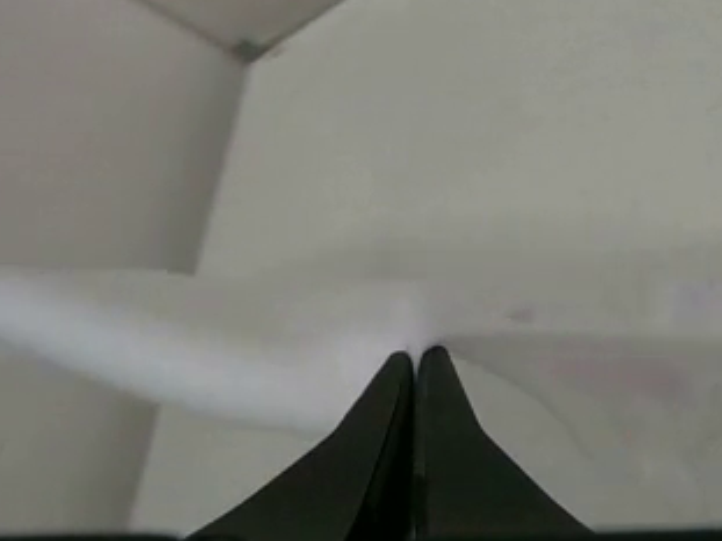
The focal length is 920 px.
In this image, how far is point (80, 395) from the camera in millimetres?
904

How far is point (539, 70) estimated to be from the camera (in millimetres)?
544

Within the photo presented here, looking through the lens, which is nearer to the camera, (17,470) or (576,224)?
(576,224)

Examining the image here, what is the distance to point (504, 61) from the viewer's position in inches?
22.66

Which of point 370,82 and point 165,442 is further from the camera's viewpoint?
point 165,442

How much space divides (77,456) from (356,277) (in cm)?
40.7

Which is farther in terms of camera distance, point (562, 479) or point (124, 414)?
point (124, 414)

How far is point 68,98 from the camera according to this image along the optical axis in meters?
0.957

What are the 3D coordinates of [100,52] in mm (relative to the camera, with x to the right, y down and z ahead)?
(-274, -232, 991)

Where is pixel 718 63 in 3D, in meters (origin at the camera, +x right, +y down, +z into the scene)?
(0.176, -0.102, 0.433)

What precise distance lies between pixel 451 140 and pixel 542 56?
83mm

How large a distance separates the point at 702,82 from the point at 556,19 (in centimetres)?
13.5

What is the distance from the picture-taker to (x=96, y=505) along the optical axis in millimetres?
892

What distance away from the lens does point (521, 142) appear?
536 mm

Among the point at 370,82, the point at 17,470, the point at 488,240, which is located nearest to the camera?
the point at 488,240

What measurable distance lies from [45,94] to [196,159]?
0.159m

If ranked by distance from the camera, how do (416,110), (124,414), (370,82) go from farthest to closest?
(124,414), (370,82), (416,110)

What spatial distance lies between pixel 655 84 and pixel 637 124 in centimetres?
2.3

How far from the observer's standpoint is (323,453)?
0.103 m

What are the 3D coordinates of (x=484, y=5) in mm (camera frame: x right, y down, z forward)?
(84, -181, 617)

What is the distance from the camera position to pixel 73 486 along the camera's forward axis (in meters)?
0.883

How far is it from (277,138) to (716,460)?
20.78 inches

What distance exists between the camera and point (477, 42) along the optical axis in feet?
1.992
